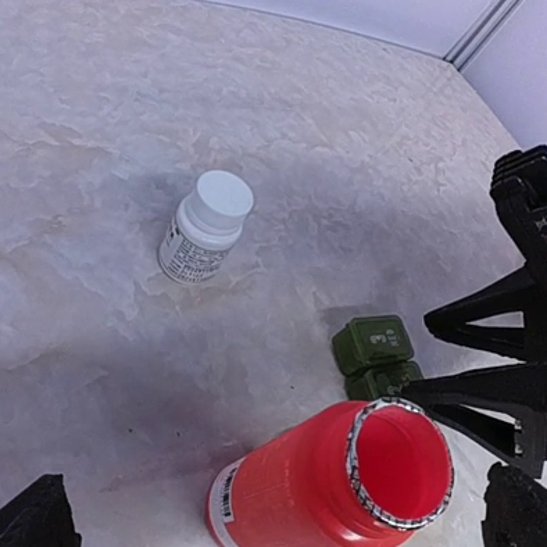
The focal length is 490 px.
<question>Cropping slivers off the image's lower edge, which object is lost sooner, the red bottle at <343, 486> or the small white bottle at <210, 215>?</question>
<answer>the red bottle</answer>
<question>To check whether a tray fits between them, you run a ruler from the small white bottle at <210, 215> toward the red bottle at <343, 486>. Which way in the picture does it point, left or right?</question>
<answer>right</answer>
<question>Suppose someone stood far beyond both objects, looking straight back toward the camera. Which would be nearer to them, the red bottle at <343, 486> or the small white bottle at <210, 215>?</question>
<answer>the small white bottle</answer>
<question>If the picture were flipped upside down, would the red bottle at <343, 486> be below the small white bottle at <210, 215>?</question>
<answer>no</answer>
<question>Approaching the red bottle at <343, 486> to sweep it over to the small white bottle at <210, 215>: come at it from the left or right, in camera terms?</question>
<answer>right</answer>
